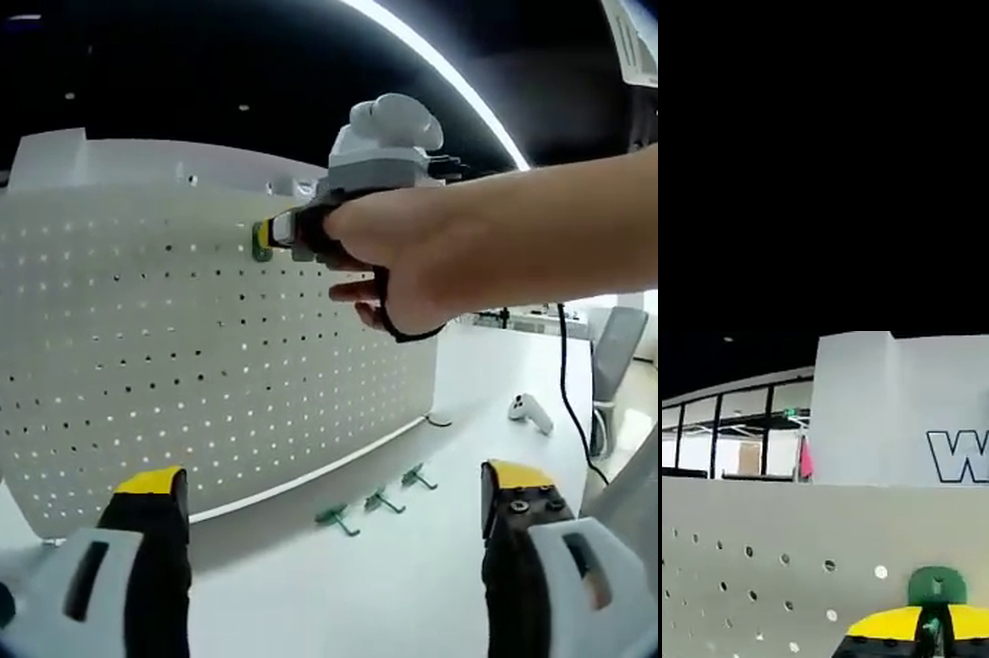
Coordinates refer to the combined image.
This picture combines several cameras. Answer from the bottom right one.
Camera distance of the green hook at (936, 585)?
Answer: 113 mm
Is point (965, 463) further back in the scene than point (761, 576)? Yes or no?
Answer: Yes
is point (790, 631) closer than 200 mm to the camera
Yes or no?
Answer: Yes
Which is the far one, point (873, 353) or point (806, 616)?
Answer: Point (873, 353)
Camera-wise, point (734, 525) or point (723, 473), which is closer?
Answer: Point (734, 525)
